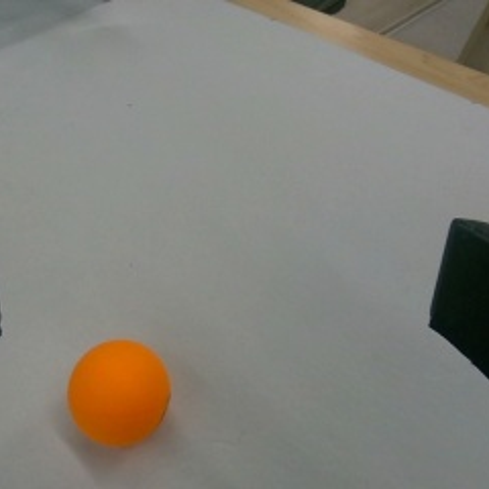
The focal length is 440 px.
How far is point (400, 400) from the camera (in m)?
0.195
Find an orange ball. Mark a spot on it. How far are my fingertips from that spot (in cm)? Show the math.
Where the fingertips would meet: pixel (217, 270), depth ≈ 11.2 cm
Orange ball: pixel (119, 394), depth ≈ 16.2 cm
Forward = object depth − fingertip depth = 16.2 − 11.2 = 5.0 cm
Right of the fingertips ≈ -3.2 cm
Down from the fingertips ≈ 4.8 cm
Distance = √(forward² + right² + down²) = √(5.0² + (-3.2)² + 4.8²) = 7.6 cm
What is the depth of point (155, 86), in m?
0.355
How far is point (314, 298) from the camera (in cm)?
22.8
